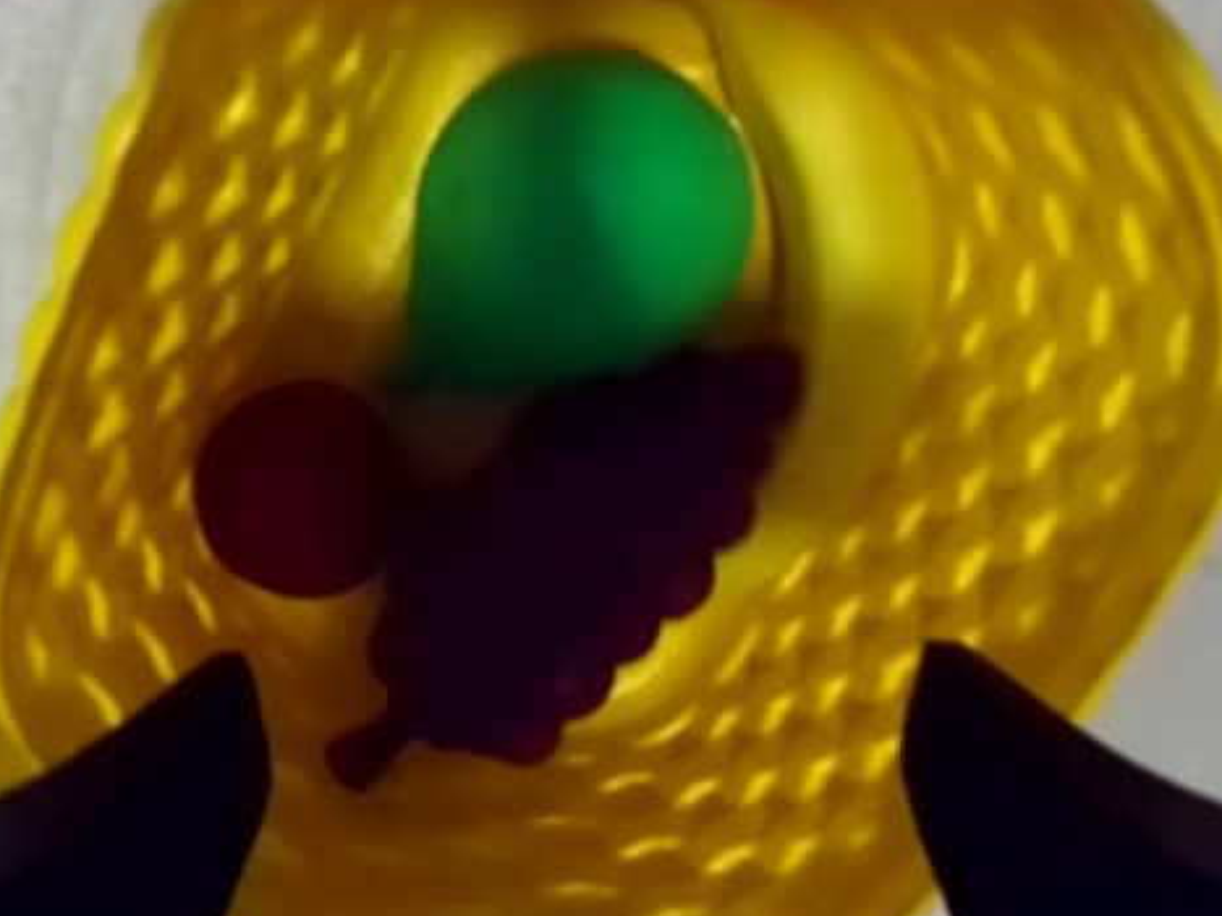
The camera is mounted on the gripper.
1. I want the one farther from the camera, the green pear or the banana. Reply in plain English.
That's the banana.
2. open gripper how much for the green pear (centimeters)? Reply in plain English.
It's about 6.5 cm across.
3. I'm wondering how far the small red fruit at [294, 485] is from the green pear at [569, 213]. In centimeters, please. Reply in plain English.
Approximately 7.8 cm.
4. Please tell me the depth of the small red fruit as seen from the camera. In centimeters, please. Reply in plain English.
Around 19.7 cm.
